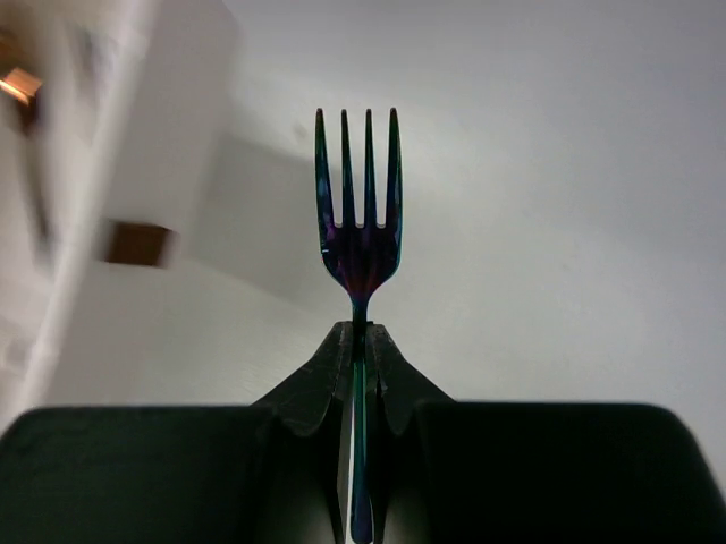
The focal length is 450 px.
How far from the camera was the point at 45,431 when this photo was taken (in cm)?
3.3

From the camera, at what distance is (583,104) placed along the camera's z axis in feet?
1.163

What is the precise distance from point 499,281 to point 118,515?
364 millimetres

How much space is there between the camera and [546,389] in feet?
1.169

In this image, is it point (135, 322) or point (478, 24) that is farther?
point (135, 322)

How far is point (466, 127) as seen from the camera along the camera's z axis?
1.240ft

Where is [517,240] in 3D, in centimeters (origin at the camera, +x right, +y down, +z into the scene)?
(13.0, -2.4, 36.5)

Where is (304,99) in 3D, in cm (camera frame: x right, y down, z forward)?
(-5.1, -16.0, 41.7)

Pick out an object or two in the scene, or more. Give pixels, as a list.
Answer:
- iridescent fork (360, 227)

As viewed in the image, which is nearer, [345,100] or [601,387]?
[601,387]

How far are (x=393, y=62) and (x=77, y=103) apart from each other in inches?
9.89

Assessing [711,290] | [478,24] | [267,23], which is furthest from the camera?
[267,23]

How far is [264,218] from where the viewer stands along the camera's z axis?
42.4 centimetres

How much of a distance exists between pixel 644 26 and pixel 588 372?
10.79 inches

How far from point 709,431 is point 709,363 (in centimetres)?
5.0

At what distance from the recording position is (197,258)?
440 mm

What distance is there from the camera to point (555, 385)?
1.164 feet

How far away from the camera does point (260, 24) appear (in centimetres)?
43.0
